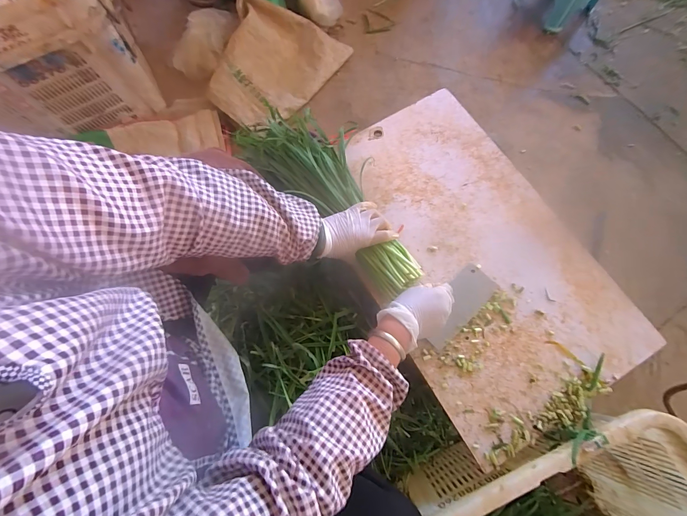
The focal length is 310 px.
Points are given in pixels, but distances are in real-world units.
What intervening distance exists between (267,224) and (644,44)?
166.7 centimetres

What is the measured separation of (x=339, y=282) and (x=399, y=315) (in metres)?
0.256

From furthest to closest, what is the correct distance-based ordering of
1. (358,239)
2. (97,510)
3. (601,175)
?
1. (601,175)
2. (358,239)
3. (97,510)

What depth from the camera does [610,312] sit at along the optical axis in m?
0.573

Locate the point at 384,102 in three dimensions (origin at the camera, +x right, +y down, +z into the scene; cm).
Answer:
(14.9, -56.9, 113.5)

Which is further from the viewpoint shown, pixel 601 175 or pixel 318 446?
pixel 601 175

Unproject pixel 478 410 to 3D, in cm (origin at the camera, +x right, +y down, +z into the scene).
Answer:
(23.1, 26.1, 53.3)

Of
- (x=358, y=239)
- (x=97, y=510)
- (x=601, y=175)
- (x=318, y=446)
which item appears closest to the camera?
(x=97, y=510)

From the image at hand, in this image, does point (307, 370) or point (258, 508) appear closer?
point (258, 508)

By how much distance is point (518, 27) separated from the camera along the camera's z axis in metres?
1.246

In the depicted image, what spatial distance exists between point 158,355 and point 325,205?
0.379 m

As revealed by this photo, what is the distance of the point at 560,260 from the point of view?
60.4cm

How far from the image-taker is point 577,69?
1.172m

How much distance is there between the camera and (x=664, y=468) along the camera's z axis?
1.729 feet

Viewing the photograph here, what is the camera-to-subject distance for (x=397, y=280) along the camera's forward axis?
538 millimetres

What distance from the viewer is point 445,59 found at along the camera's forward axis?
1196mm

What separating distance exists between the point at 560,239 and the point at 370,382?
497 mm

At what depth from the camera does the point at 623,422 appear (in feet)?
1.585

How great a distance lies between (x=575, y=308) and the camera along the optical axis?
0.576 meters

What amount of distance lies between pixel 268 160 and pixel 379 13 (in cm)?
106.9

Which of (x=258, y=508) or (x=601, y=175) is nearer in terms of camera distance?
(x=258, y=508)

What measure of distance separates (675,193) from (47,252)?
153.3 cm

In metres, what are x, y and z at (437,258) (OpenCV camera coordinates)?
(0.186, 0.001, 0.613)
